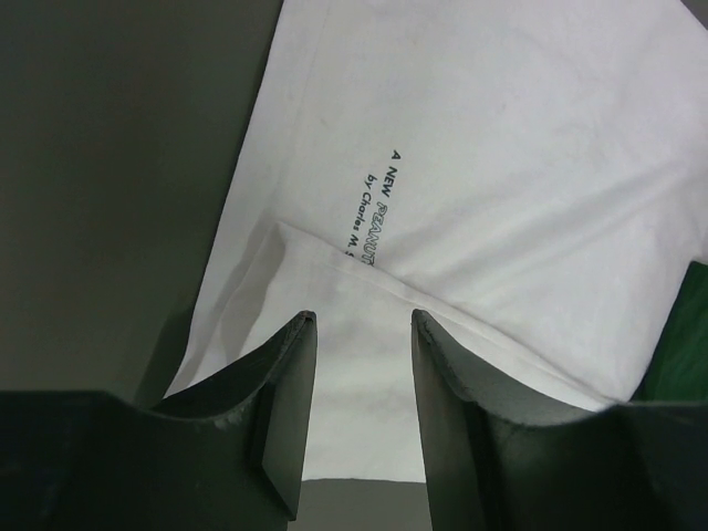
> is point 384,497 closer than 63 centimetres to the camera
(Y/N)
Y
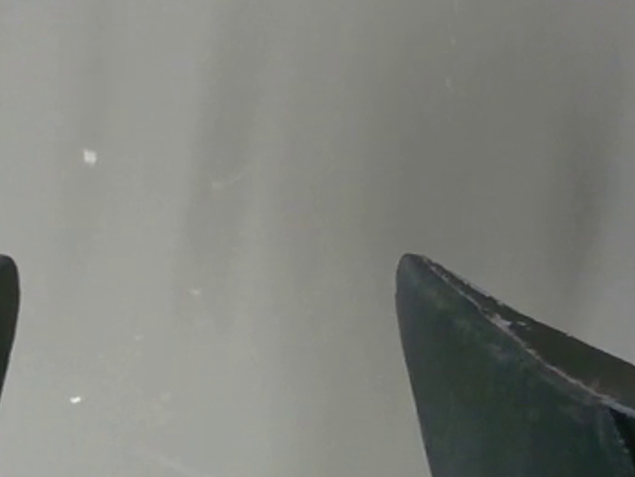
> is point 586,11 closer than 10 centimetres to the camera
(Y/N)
N
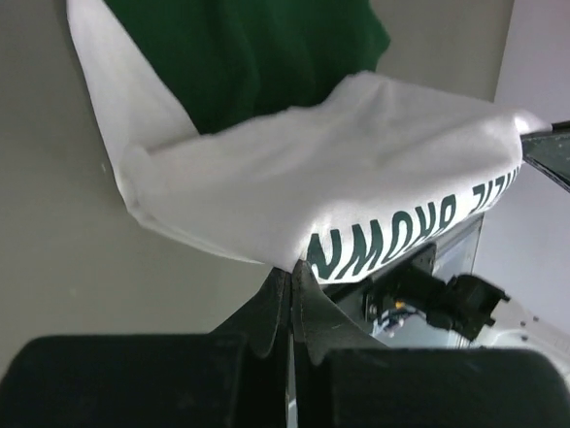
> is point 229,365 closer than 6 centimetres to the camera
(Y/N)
Y
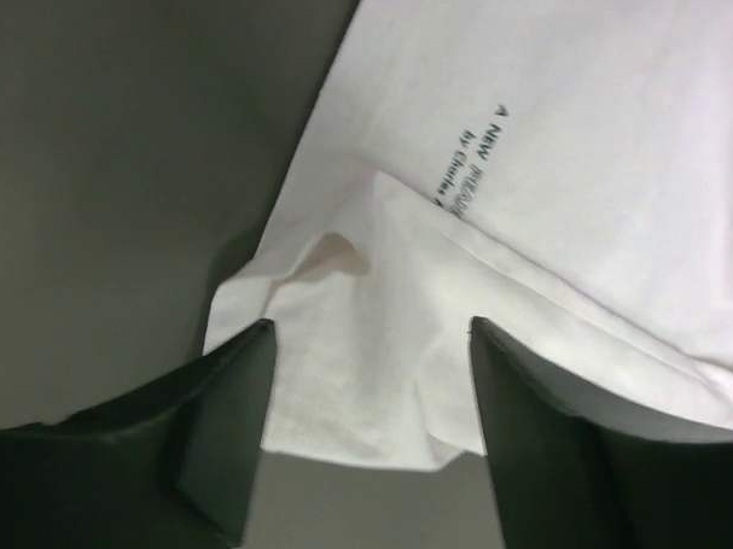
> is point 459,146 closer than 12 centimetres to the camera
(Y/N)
N
